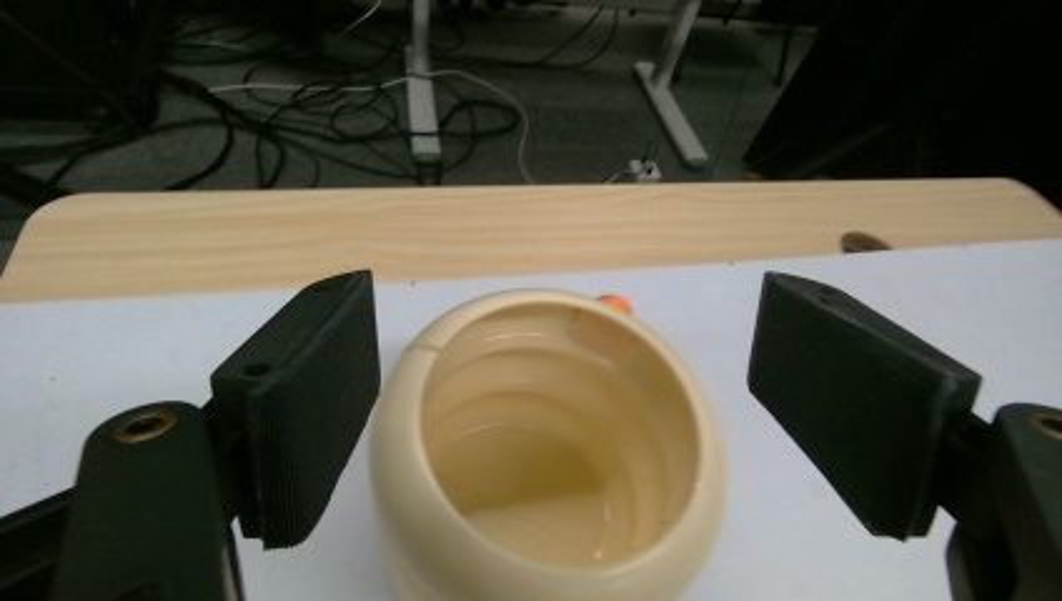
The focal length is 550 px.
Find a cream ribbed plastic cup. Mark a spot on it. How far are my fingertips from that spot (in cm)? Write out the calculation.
Where the fingertips would meet: at (579, 310), depth ≈ 11.2 cm
Cream ribbed plastic cup: at (547, 467), depth ≈ 23.8 cm
Forward = object depth - fingertip depth = 23.8 - 11.2 = 12.6 cm
Right of the fingertips ≈ -0.3 cm
Down from the fingertips ≈ 7.1 cm
Distance = √(forward² + right² + down²) = √(12.6² + (-0.3)² + 7.1²) = 14.5 cm
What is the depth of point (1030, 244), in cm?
42.1
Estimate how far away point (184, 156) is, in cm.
126.2
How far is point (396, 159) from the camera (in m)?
1.383
